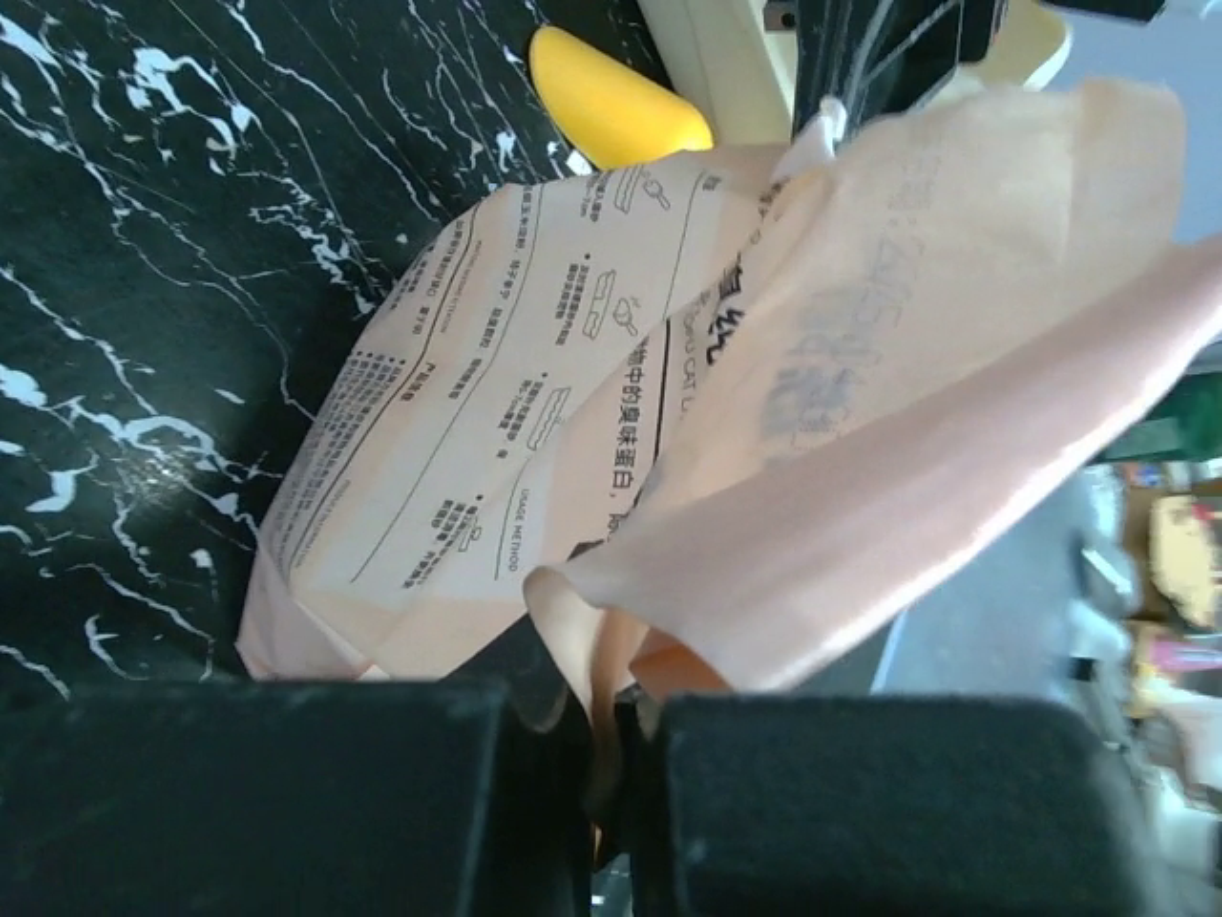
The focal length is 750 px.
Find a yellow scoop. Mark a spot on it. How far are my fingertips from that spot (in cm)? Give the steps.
Where the fingertips would meet: pixel (604, 562), depth ~ 14.9 cm
Yellow scoop: pixel (617, 115), depth ~ 38.7 cm
Ahead = object depth - fingertip depth = 38.7 - 14.9 = 23.8 cm
Right of the fingertips ~ 0.4 cm
Down from the fingertips ~ -20.2 cm
Distance = sqrt(ahead**2 + right**2 + down**2) = sqrt(23.8**2 + 0.4**2 + (-20.2)**2) = 31.2 cm
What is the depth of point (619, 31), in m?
0.43
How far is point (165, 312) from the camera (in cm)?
26.1
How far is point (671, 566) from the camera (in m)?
0.10
